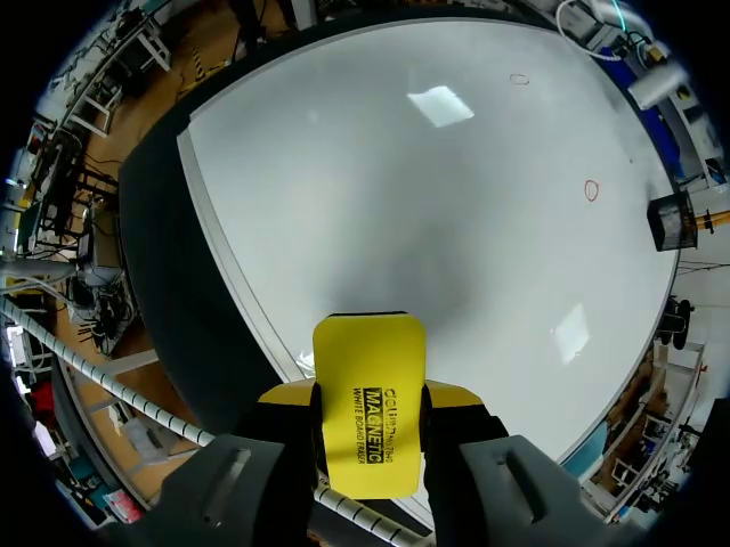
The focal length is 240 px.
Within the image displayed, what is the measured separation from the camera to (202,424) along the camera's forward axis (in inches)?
6.28

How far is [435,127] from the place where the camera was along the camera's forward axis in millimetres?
169

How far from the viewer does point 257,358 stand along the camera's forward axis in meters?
0.163

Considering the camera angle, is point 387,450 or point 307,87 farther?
point 307,87

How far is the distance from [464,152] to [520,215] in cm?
7.0

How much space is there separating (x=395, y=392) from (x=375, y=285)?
85 mm

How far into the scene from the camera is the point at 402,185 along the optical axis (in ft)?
0.546

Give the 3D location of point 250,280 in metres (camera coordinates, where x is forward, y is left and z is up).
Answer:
(0.163, 0.089, -0.002)

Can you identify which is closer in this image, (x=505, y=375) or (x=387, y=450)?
(x=387, y=450)

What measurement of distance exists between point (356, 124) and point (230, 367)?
0.731ft

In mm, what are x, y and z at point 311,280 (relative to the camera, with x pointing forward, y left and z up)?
(163, 41, -1)

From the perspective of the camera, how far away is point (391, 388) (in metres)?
0.090

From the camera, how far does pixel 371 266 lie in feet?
0.538

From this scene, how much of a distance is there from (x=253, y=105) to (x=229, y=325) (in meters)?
0.205

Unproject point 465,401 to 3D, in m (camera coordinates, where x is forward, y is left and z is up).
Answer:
(0.077, -0.036, -0.046)

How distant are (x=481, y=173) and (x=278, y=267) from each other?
6.86 inches

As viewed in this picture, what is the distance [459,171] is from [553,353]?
0.179m

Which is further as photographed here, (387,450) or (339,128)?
(339,128)

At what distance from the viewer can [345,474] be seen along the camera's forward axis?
8.5cm

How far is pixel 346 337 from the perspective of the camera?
94 millimetres

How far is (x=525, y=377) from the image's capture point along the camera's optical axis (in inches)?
6.36
